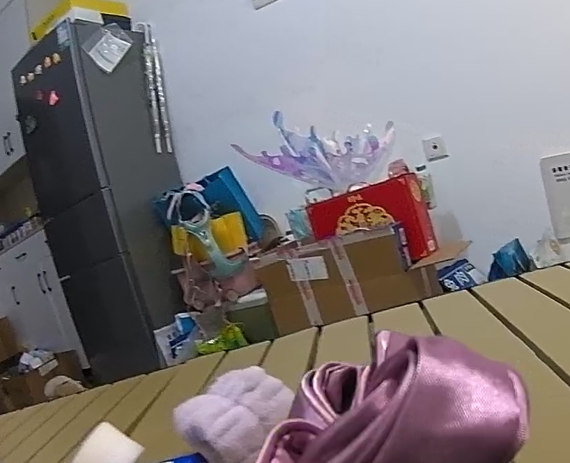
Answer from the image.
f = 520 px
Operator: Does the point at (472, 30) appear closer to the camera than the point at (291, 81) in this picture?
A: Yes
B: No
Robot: A
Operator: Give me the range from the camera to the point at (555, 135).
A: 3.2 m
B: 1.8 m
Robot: B
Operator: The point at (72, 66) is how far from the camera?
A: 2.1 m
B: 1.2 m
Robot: A
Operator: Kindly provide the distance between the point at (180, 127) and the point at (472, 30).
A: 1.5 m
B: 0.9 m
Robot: A
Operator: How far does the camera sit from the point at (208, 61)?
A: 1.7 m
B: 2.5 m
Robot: B
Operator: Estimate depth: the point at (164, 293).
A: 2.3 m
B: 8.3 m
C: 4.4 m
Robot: A
